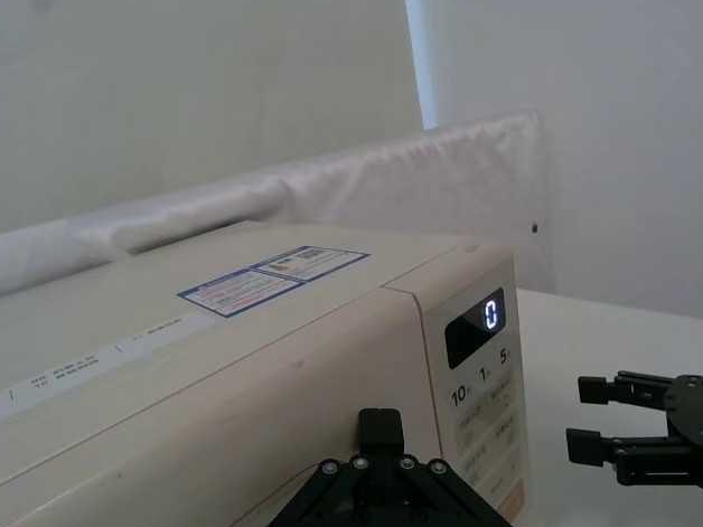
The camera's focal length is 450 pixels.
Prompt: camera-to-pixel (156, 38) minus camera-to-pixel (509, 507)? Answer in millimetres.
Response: 230 mm

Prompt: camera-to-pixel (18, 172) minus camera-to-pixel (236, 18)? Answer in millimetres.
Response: -147 mm

